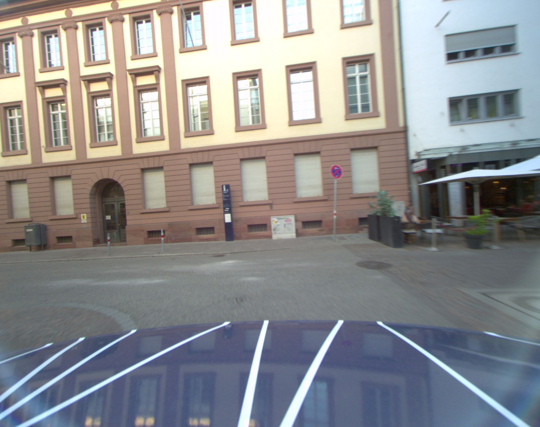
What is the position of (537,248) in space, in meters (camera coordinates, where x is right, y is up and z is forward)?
(8.03, -1.03, 6.75)

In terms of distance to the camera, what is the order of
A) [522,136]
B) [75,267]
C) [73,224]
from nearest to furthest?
[75,267] < [522,136] < [73,224]

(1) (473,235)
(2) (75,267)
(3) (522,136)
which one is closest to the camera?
(1) (473,235)

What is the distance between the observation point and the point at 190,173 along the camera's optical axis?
1147 centimetres

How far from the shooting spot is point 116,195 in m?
14.0

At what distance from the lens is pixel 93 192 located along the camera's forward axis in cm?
1200

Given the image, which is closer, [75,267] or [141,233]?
[75,267]

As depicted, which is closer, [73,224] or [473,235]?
[473,235]

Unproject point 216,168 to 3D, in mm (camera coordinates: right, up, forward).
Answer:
(-2704, 2258, 11096)

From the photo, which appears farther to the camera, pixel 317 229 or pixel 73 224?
pixel 73 224

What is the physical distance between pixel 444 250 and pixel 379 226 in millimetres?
1981

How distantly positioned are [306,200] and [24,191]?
52.3ft

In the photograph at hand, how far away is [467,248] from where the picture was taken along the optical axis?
658 centimetres

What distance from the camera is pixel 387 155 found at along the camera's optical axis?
10.4 metres

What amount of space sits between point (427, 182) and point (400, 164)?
235cm

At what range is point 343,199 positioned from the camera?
10.6 meters

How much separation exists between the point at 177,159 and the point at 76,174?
5.80 m

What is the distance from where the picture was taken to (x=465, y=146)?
398 inches

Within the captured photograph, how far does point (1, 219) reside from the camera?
12.3m

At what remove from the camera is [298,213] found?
35.6 feet

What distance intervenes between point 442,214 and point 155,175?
15.5m

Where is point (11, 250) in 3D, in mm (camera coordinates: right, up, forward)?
(-14635, -2068, 12262)

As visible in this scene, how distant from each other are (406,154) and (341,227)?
4.49 meters
